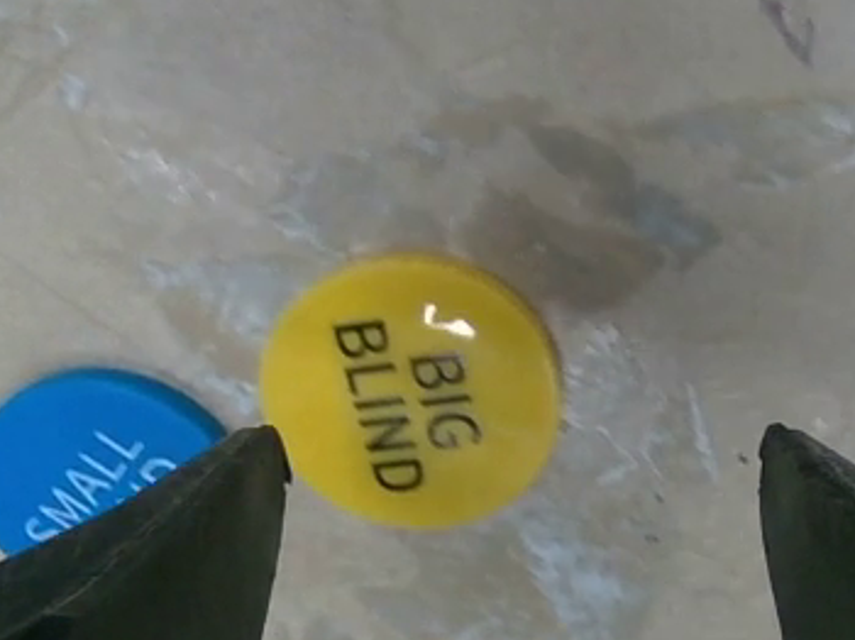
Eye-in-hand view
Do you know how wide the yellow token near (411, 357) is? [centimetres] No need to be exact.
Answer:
Approx. 5 cm.
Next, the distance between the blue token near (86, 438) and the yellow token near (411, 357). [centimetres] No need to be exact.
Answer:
Approx. 6 cm.
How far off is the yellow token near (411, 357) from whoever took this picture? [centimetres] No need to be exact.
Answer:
Approx. 17 cm.
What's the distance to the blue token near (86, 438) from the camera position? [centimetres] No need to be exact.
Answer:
Approx. 18 cm.
